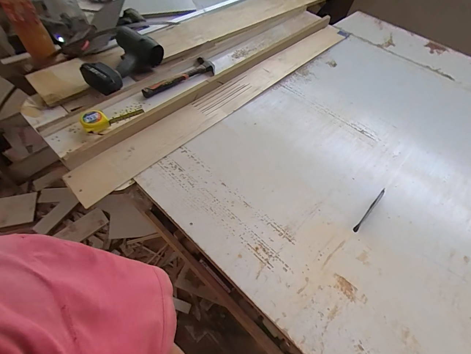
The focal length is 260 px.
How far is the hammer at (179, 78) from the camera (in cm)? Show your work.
Opposite edges: (141, 90), (214, 64)
True size parallel to the image plane ≈ 26.6 cm
Size in the image = √((214 − 141)² + (90 − 64)²) = 77 px
Distance = focal length × true size ÷ size in the image = 260 × 26.6 ÷ 77 = 89.8 cm
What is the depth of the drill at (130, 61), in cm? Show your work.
Opposite edges: (147, 35), (96, 90)
True size parallel to the image plane ≈ 24.9 cm
Size in the image = √((147 − 96)² + (90 − 35)²) = 75 px
Distance = focal length × true size ÷ size in the image = 260 × 24.9 ÷ 75 = 86.3 cm
